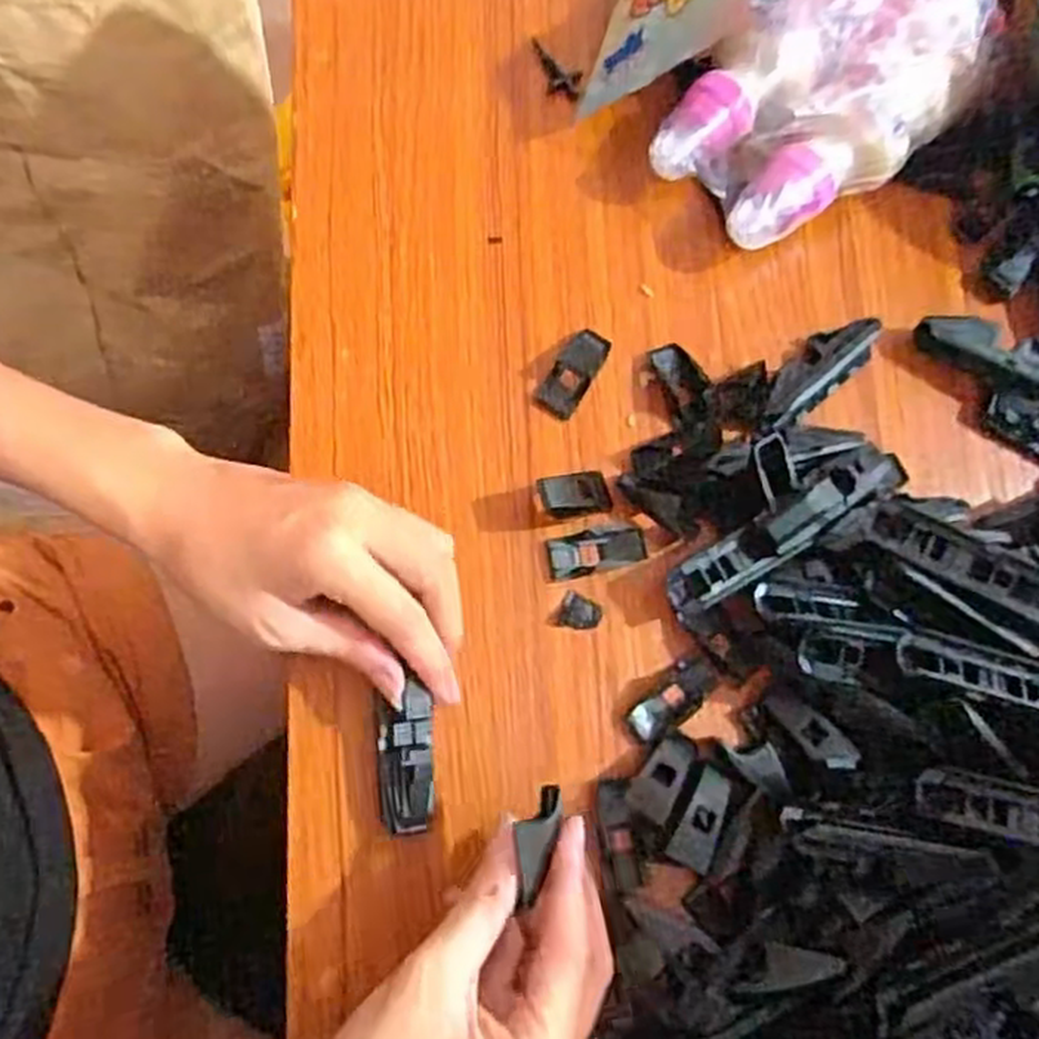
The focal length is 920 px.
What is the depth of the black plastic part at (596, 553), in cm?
38.6
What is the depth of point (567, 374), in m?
0.401
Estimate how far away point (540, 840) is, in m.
0.302
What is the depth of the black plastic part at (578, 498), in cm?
38.2
